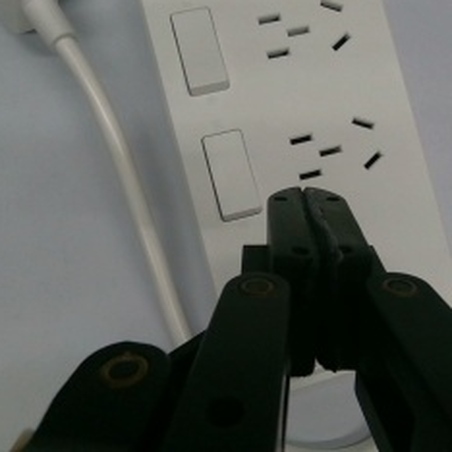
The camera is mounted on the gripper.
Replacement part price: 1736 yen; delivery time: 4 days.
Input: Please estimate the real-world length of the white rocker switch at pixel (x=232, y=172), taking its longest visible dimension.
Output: About 2.9 cm.
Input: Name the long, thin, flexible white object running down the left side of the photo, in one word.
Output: Cable
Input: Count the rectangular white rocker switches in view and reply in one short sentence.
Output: There are two rocker switches.
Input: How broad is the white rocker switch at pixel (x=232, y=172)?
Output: About 1.4 cm, judging by the image.
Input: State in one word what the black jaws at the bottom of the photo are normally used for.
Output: Gripping
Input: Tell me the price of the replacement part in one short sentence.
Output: The replacement part costs 1736 yen.
